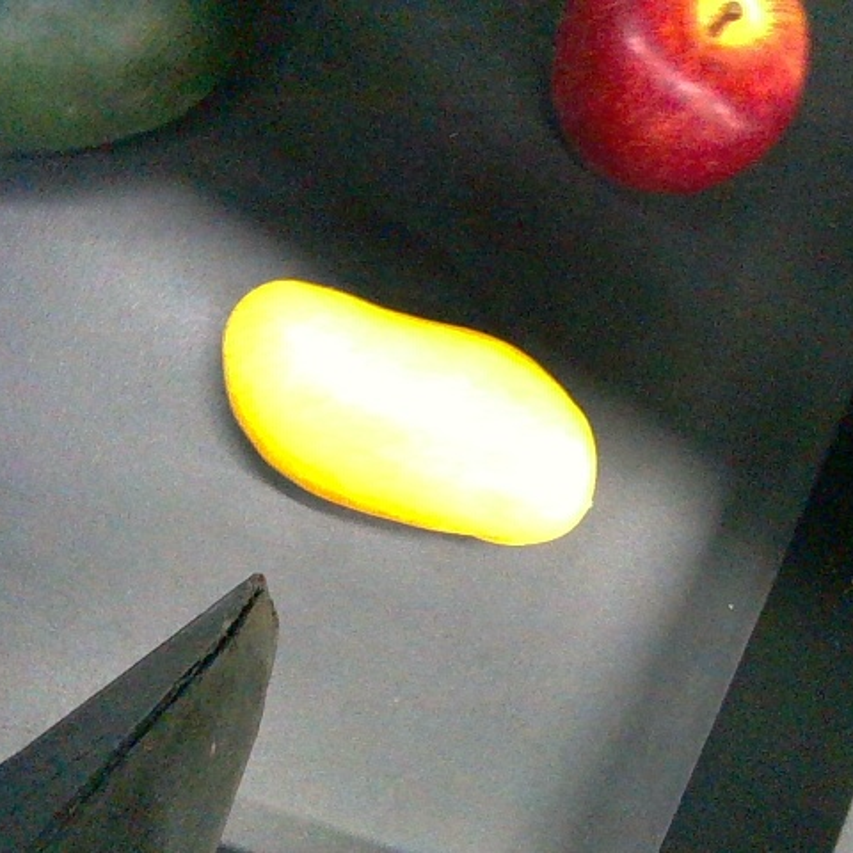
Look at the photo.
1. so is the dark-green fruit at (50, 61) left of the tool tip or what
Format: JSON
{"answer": true}
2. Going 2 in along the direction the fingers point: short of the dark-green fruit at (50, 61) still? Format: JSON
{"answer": true}
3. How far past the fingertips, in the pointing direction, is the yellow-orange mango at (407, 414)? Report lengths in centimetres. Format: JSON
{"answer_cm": 9.5}
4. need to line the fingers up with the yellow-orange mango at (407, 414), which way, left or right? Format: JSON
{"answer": "left"}
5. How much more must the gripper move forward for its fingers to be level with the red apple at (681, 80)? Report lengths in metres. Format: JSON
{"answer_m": 0.157}
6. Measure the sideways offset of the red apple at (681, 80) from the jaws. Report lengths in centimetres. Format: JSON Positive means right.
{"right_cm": 4.7}
